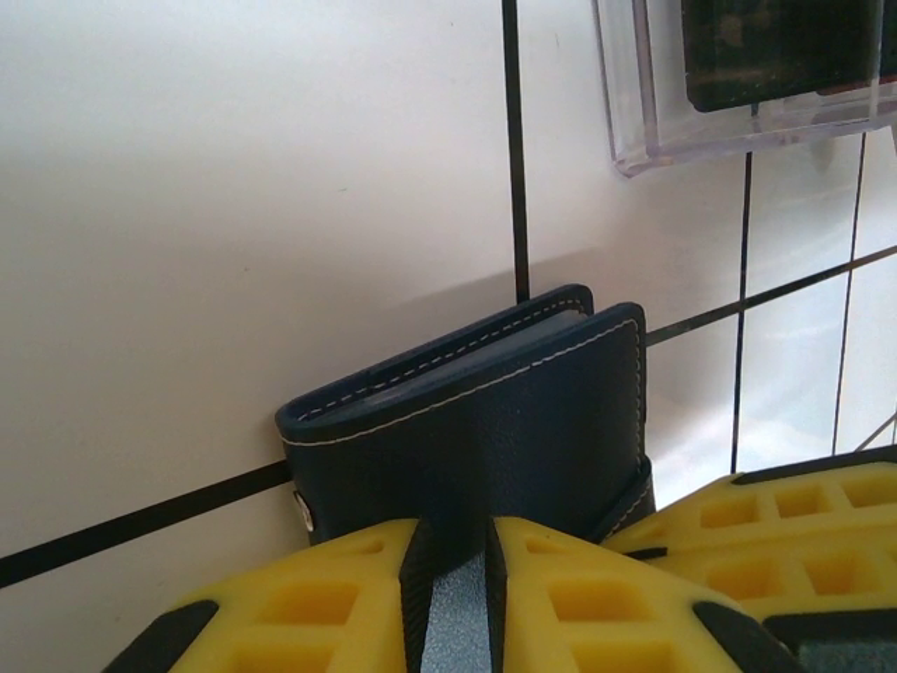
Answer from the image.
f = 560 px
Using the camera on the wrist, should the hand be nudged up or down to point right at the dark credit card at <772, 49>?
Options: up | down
up
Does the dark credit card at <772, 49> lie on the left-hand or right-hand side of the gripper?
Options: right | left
right
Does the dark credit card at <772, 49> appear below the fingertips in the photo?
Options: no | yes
no
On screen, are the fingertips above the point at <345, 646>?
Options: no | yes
yes
